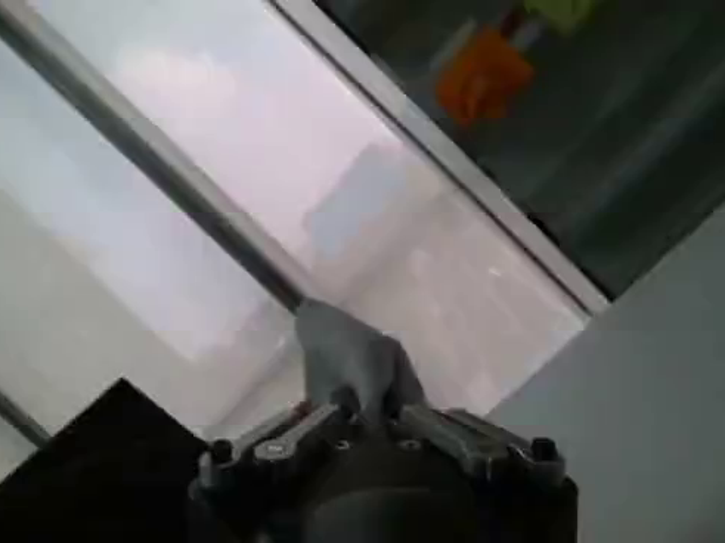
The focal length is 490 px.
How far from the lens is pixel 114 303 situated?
72.75 inches

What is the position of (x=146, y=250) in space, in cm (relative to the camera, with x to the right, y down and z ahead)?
(-81.7, -8.1, 180.1)

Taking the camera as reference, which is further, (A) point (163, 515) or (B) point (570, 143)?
(B) point (570, 143)

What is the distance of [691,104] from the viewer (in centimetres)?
103.8

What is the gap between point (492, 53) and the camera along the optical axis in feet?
3.399

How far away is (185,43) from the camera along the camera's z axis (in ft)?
5.273

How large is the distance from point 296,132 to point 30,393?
1.540 metres

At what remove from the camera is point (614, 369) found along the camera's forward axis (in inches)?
20.00

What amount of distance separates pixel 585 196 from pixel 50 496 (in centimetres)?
114.0

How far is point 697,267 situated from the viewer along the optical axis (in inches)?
20.71

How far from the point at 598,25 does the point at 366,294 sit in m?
1.060

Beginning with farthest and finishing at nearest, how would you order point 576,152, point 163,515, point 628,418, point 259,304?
point 259,304, point 576,152, point 163,515, point 628,418

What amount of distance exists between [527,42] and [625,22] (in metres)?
0.516

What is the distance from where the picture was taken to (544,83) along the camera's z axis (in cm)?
139.0

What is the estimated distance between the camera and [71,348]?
1892 millimetres

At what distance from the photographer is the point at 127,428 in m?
0.797

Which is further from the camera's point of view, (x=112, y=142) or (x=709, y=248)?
(x=112, y=142)

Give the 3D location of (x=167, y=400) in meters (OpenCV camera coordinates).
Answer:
(-0.786, 0.520, 1.910)

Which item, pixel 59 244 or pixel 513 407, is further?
pixel 59 244

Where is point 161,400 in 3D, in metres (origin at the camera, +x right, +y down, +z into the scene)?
(-0.811, 0.521, 1.912)

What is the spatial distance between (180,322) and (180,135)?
2.298 ft

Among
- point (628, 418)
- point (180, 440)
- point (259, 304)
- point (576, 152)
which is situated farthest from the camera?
point (259, 304)

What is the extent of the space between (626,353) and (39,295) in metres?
2.060
